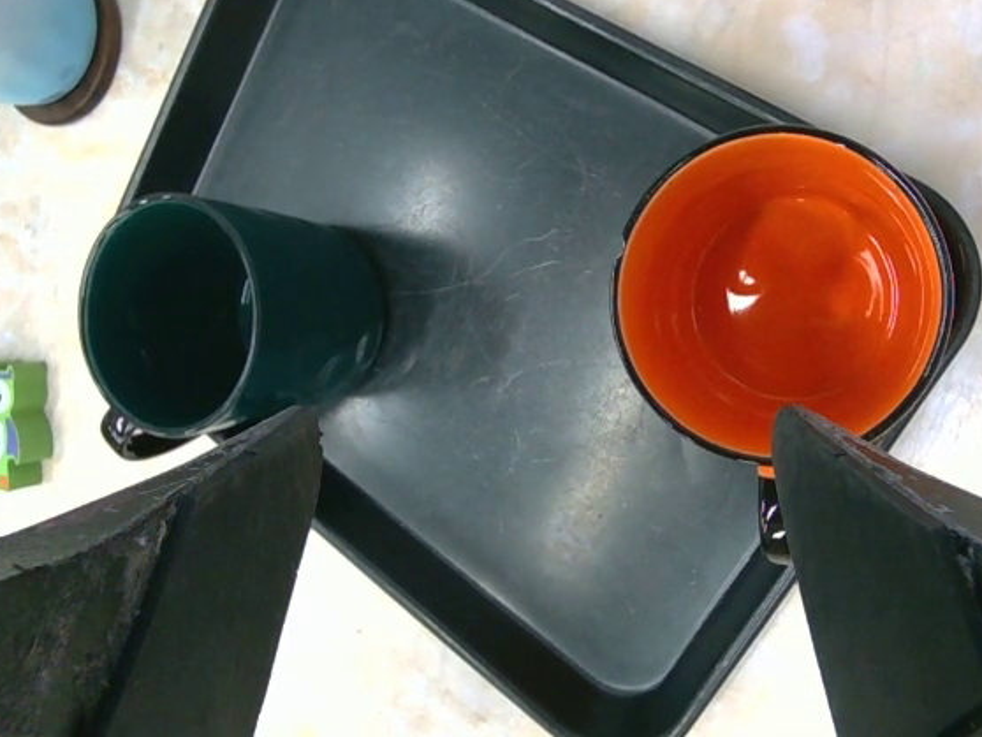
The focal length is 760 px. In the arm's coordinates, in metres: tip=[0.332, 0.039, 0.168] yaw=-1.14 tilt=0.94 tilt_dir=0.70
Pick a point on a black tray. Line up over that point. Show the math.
Black tray: at (412, 104)
Where the gripper would land: (631, 400)
Offset right in the picture ≈ -0.121 m
Offset up in the picture ≈ 0.120 m
Picture right, in the arm's axes = (cos(yaw), sin(yaw)) = (cos(-1.14), sin(-1.14)) = (0.418, -0.909)
Picture up, in the arm's axes = (-sin(yaw), cos(yaw)) = (0.909, 0.418)
Move = offset right × picture right + offset up × picture up = -0.121 × (0.418, -0.909) + 0.120 × (0.909, 0.418) = (0.059, 0.160) m
New position = tip + move = (0.332, 0.039) + (0.059, 0.160) = (0.391, 0.199) m
Distance to move = √(0.059² + 0.160²) = 0.171 m
Lined up already (within 0.02 m)? 0.171 ≥ 0.02, so no
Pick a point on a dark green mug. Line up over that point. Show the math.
Dark green mug: at (231, 301)
Where the gripper would land: (631, 400)
Offset right in the picture ≈ -0.207 m
Offset up in the picture ≈ 0.033 m
Picture right, in the arm's axes = (cos(yaw), sin(yaw)) = (cos(-1.14), sin(-1.14)) = (0.418, -0.909)
Picture up, in the arm's axes = (-sin(yaw), cos(yaw)) = (0.909, 0.418)
Move = offset right × picture right + offset up × picture up = -0.207 × (0.418, -0.909) + 0.033 × (0.909, 0.418) = (-0.057, 0.202) m
New position = tip + move = (0.332, 0.039) + (-0.057, 0.202) = (0.275, 0.241) m
Distance to move = √((-0.057)² + 0.202²) = 0.210 m
Lined up already (within 0.02 m)? 0.210 ≥ 0.02, so no
